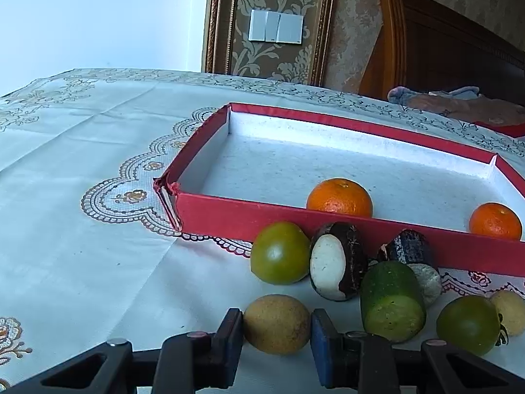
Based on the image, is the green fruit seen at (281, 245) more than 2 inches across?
no
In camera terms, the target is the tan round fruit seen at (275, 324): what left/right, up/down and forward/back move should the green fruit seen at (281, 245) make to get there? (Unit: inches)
0.1 inches left, 1.1 inches down, 1.9 inches back
